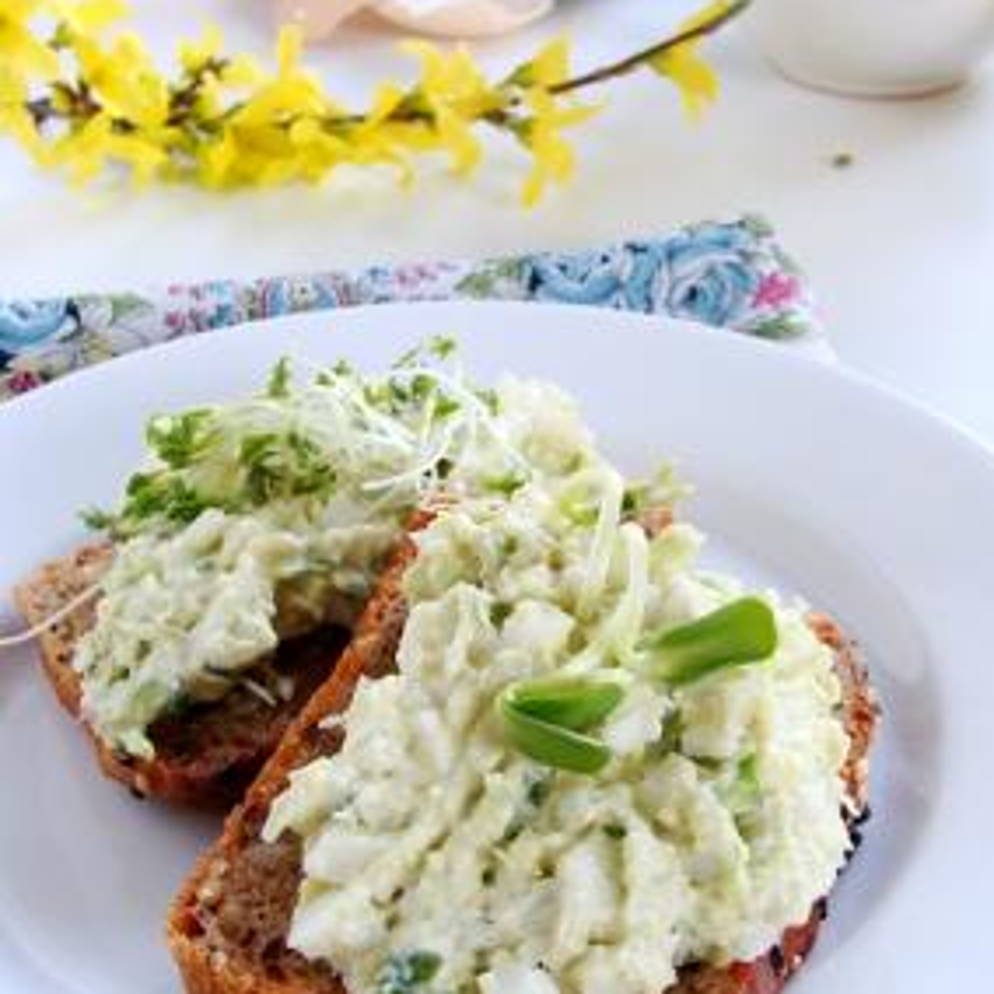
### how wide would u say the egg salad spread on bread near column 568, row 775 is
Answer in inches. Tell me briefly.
The egg salad spread on bread near column 568, row 775: about 3.0 inches.

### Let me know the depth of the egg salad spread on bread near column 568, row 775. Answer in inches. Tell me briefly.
Looks like 20.6 inches.

